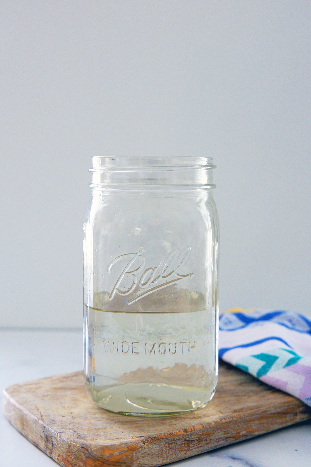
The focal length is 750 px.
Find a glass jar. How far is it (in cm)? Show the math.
Position in the image: (150, 285)
Opposite edges: (150, 414), (152, 158)
Span in the image = √((152 − 150)² + (414 − 158)²) = 256 px
True span ≈ 17.5 cm
Depth = focal length × true span / span in the image = 750 × 17.5 / 256 = 51.3 cm
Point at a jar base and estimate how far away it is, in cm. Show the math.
Position in the image: (151, 399)
Opposite edges: (92, 399), (210, 399)
Span in the image = 210 − 92 = 118 px
True span ≈ 8.0 cm
Depth = focal length × true span / span in the image = 750 × 8.0 / 118 = 50.8 cm
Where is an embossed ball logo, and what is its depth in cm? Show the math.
Position in the image: (146, 275)
Opposite edges: (116, 280), (184, 262)
Span in the image = √((184 − 116)² + (280 − 262)²) = 70 px
True span ≈ 4.8 cm
Depth = focal length × true span / span in the image = 750 × 4.8 / 70 = 51.4 cm
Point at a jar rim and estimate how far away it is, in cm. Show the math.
Position in the image: (150, 162)
Opposite edges: (92, 162), (211, 161)
Span in the image = √((211 − 92)² + (162 − 161)²) = 119 px
True span ≈ 8.2 cm
Depth = focal length × true span / span in the image = 750 × 8.2 / 119 = 51.7 cm
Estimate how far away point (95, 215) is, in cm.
52.5
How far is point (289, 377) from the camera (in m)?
0.555
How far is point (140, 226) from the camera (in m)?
0.509
